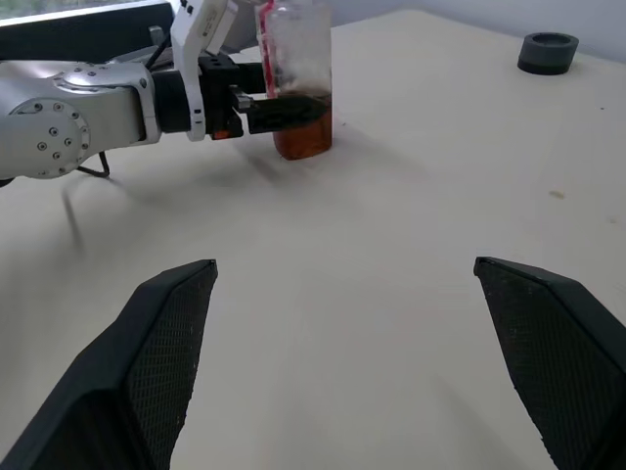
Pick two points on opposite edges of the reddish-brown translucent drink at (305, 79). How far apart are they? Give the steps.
Physical size ~ 5.9 cm
Edges: (266, 80), (331, 79)
Size in pixels = sqrt((331 - 266)**2 + (80 - 79)**2) = 65 px
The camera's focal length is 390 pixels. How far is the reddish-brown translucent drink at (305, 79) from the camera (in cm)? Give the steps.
Depth = focal length * physical size / size in pixels = 390 * 5.9 / 65 = 35.4 cm
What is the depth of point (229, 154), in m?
0.422
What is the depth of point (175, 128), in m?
0.332
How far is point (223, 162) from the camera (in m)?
0.411
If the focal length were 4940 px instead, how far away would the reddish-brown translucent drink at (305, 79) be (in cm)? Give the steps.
Depth = focal length * physical size / size in pixels = 4940 * 5.9 / 65 = 448.4 cm
